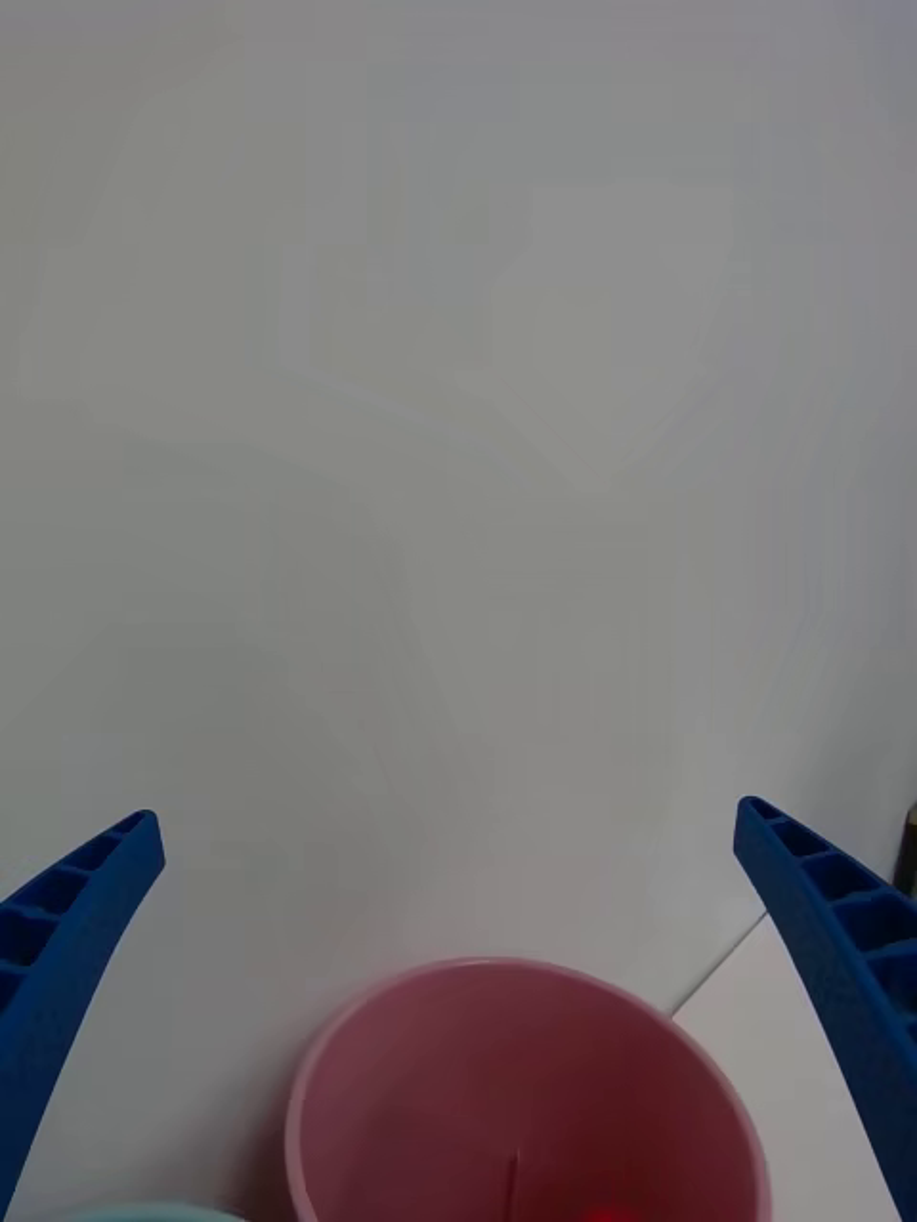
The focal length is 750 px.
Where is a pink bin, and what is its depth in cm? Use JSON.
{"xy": [476, 1089], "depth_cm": 34.3}
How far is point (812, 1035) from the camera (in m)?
0.619
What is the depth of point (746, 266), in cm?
42.2
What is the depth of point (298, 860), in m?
0.278
